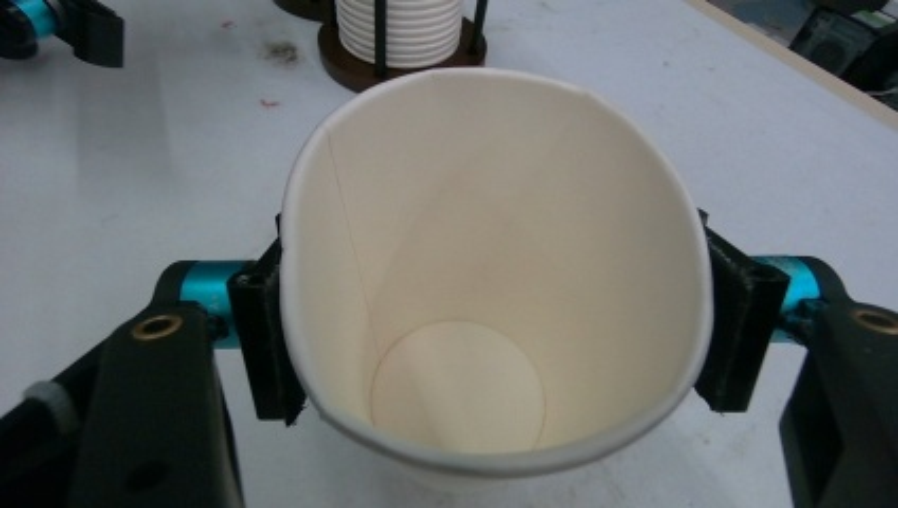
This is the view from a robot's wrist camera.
Question: the depth at the paper cup in millimeters?
Answer: 140 millimeters

Question: Tell me the width of the paper cup in the real world. Use millimeters.
Answer: 74 millimeters

